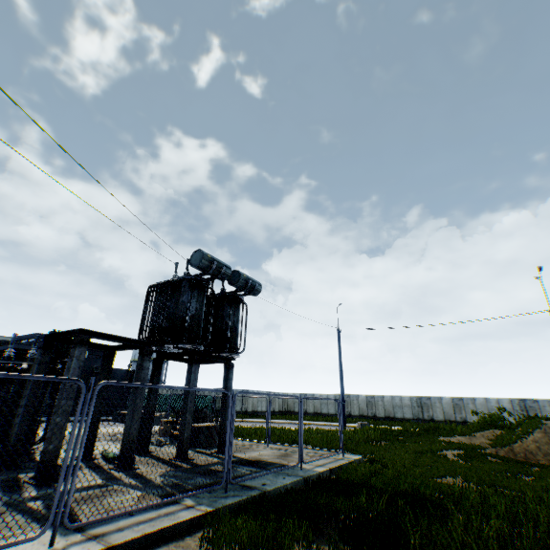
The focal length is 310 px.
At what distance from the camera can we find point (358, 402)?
4669cm

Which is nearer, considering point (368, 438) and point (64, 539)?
point (64, 539)

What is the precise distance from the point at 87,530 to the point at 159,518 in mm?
1130

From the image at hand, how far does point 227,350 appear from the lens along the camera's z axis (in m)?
13.5

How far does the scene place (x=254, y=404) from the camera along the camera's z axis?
45440 mm

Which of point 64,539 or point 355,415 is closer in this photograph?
point 64,539

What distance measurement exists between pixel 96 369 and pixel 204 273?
2855 centimetres

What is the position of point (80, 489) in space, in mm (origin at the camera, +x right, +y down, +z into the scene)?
(-4373, 4829, 6835)

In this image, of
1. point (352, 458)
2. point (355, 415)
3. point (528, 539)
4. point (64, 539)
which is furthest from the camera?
point (355, 415)

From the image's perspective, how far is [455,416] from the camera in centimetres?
4008

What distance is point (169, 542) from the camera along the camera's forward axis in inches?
195

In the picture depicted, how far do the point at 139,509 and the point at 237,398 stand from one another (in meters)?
40.5

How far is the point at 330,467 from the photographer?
10632 mm

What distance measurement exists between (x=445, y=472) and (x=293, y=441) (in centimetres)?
792

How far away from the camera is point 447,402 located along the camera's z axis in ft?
135

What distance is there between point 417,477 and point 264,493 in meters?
4.95

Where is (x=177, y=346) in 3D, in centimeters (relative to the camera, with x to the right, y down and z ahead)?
(-378, 280, 1172)

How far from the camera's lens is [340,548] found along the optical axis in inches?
201

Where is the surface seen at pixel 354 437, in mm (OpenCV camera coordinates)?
(3972, 8273, 15882)

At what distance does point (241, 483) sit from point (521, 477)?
8.99 metres

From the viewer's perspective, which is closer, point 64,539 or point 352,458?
point 64,539

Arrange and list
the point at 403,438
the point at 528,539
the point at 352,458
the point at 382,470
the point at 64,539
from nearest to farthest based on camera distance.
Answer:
the point at 64,539, the point at 528,539, the point at 382,470, the point at 352,458, the point at 403,438

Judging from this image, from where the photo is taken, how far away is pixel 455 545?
15.6 feet
